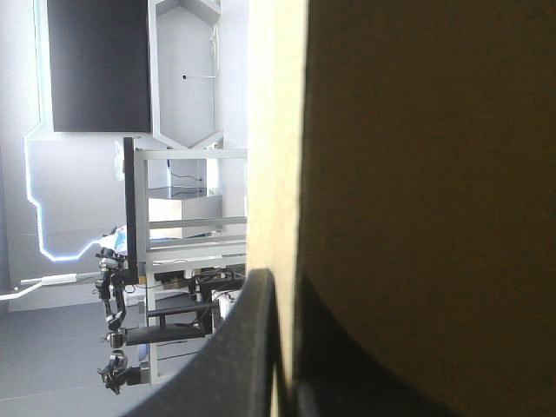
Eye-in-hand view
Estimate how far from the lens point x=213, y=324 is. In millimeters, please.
Close to 2560 millimeters.
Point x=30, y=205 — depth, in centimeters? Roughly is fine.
It's about 500 centimeters away.
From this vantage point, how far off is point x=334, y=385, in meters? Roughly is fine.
Close to 0.07 meters.
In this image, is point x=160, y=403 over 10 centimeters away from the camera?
no
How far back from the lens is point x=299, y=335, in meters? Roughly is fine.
Its depth is about 0.08 meters.
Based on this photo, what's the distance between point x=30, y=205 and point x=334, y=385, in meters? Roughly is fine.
Close to 5.69 meters.
